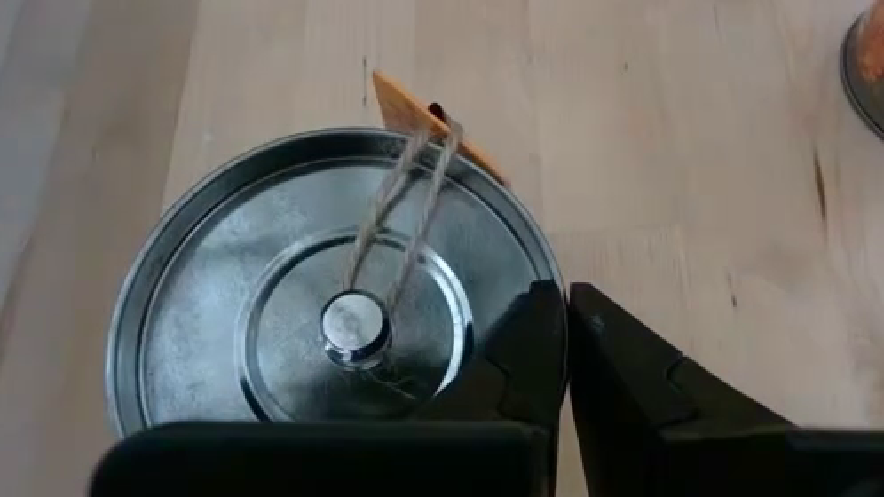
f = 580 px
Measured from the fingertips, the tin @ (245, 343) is 0.07 meters away.
